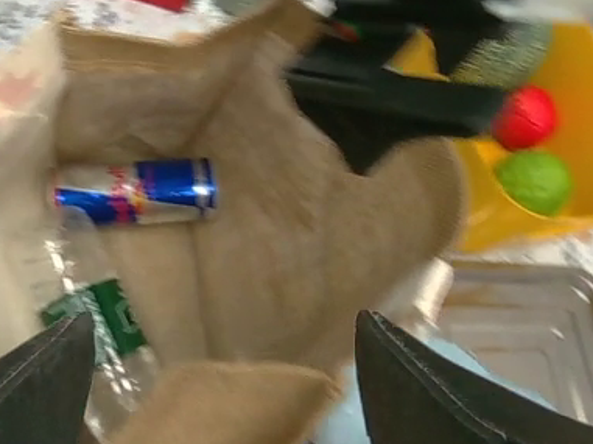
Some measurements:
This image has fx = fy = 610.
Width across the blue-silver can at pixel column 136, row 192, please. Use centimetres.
4.6 centimetres.
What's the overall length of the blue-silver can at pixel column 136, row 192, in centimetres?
12.7 centimetres.
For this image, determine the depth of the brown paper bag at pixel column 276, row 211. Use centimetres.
48.0 centimetres.
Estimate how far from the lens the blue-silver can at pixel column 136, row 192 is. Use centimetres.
48.1 centimetres.
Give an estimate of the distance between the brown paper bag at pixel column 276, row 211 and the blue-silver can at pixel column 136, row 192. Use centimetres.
11.1 centimetres.
